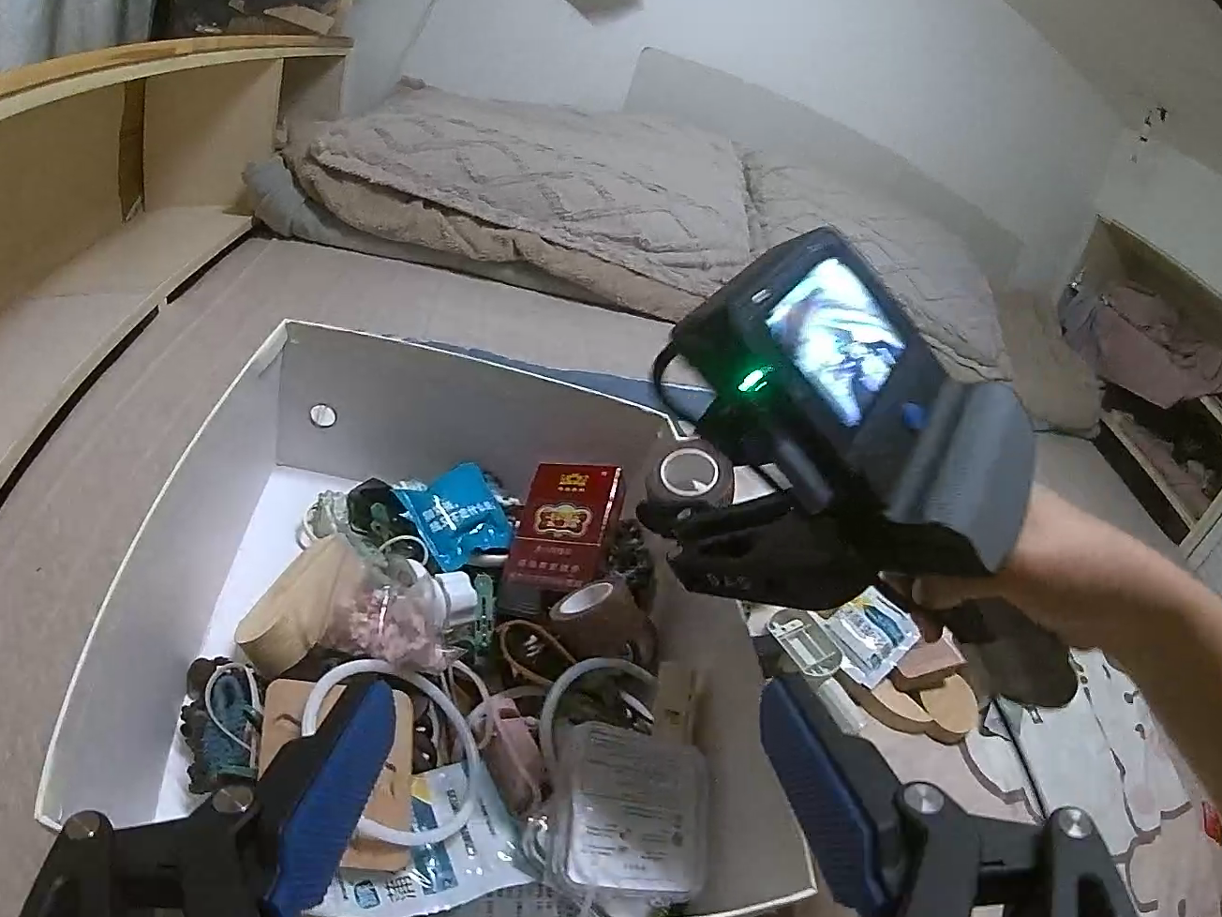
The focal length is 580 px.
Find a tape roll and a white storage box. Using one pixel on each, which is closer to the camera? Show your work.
Tape roll: at (596, 618), depth ≈ 27.9 cm
White storage box: at (414, 411), depth ≈ 36.1 cm
Depths: 27.9 < 36.1
Closer to the camera: tape roll
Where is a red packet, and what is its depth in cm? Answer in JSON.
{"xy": [575, 503], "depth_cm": 34.7}
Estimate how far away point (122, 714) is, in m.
0.160
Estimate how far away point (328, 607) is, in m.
0.247
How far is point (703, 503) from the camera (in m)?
0.253
